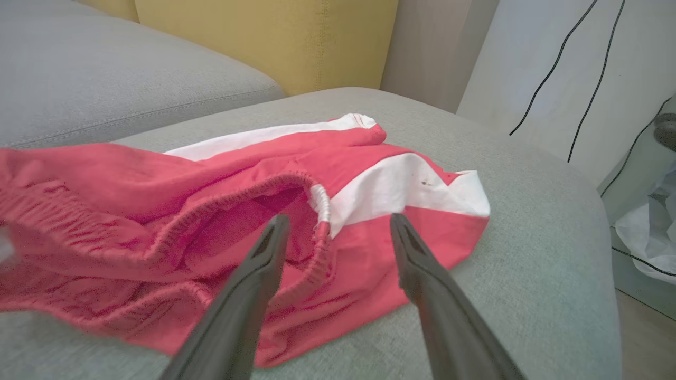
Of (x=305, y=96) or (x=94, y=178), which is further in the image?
(x=305, y=96)

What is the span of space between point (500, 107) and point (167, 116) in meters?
0.995

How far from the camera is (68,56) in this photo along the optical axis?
0.483m

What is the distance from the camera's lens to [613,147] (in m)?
0.754

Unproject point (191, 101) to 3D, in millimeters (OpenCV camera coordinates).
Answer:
(-267, -182, 463)

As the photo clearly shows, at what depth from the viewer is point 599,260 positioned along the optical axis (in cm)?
22.9

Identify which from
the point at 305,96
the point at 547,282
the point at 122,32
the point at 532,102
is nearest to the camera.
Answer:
the point at 547,282

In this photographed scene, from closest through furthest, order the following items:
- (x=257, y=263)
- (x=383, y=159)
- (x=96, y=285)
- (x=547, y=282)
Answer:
1. (x=257, y=263)
2. (x=96, y=285)
3. (x=383, y=159)
4. (x=547, y=282)

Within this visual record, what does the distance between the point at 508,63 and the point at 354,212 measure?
0.977 meters

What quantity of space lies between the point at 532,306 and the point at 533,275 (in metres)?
0.030

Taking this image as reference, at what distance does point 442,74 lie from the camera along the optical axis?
711 millimetres

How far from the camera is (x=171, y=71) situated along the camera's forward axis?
1.630 ft

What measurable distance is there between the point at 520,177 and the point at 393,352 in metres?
0.287

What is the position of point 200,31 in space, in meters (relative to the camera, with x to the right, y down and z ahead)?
(-0.430, -0.530, 0.787)

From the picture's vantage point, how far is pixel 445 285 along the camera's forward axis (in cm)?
6.9

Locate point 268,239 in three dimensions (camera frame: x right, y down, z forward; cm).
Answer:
(-2.4, 1.3, 8.8)

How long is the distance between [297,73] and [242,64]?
15.2cm

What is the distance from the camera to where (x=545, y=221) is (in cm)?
25.3

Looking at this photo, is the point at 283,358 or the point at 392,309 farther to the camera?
the point at 392,309

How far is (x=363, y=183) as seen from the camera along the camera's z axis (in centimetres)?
15.6

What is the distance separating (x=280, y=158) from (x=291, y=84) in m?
0.550

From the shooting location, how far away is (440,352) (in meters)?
0.063

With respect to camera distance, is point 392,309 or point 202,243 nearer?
point 202,243
